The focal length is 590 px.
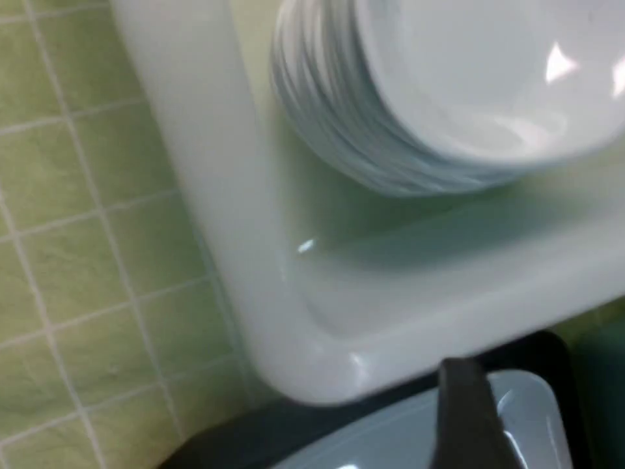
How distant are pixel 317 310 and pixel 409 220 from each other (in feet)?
0.45

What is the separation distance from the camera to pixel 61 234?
29.0 cm

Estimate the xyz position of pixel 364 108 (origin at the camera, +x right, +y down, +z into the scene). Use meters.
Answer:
(0.019, -0.046, 0.216)

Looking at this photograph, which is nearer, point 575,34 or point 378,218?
point 575,34

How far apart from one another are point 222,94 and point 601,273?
151 millimetres

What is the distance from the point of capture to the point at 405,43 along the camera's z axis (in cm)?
22.2

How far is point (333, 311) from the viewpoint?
0.21 m

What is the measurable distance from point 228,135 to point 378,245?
0.15 metres

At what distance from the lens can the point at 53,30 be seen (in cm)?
28.2

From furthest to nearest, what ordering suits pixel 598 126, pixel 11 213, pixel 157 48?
1. pixel 11 213
2. pixel 598 126
3. pixel 157 48

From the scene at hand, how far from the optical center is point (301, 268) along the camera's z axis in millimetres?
311

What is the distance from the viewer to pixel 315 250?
32.4 cm

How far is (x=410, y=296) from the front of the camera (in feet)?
0.69

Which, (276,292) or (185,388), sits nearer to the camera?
(276,292)

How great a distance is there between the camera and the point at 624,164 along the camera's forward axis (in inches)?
13.56

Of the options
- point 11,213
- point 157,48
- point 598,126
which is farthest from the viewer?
point 11,213

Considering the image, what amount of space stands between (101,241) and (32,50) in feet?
0.30

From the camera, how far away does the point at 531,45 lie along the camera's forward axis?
0.776 ft

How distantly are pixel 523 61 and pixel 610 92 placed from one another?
36mm

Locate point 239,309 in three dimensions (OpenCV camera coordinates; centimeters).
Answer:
(-2.2, 2.3, 18.4)

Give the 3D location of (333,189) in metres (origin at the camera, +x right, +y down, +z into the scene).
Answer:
(0.011, -0.025, 0.325)

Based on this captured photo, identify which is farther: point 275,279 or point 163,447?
point 163,447

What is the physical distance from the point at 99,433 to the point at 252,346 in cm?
15.7
